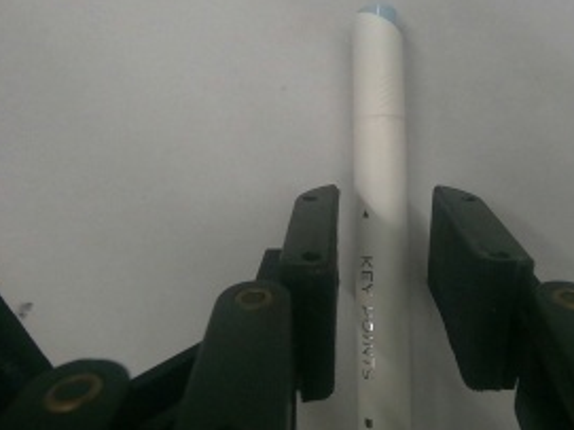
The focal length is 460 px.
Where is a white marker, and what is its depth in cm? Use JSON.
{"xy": [380, 115], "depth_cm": 11.1}
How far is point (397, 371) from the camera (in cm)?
10.6
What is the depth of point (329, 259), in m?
0.074
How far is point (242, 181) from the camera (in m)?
0.124
